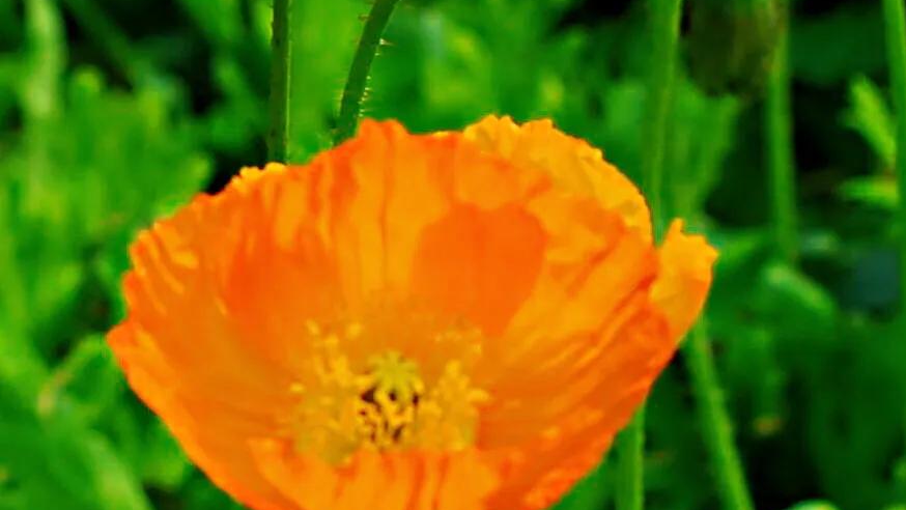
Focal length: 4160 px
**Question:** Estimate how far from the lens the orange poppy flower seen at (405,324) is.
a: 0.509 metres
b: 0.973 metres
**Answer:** a

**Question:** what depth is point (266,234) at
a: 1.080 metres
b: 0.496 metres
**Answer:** b

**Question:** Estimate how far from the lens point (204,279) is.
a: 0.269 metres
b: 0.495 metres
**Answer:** b

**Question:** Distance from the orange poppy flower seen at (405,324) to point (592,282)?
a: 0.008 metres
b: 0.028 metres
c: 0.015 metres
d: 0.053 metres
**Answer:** b

